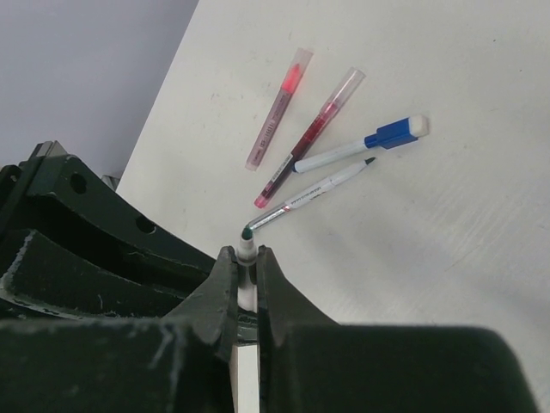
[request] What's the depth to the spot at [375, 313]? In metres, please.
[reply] 0.245 metres.
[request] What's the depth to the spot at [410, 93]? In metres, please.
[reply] 0.257 metres.
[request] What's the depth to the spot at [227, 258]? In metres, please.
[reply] 0.124 metres.
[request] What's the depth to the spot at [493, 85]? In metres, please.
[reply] 0.221 metres.
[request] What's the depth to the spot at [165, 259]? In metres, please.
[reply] 0.153 metres.
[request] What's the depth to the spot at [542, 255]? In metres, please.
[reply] 0.189 metres.
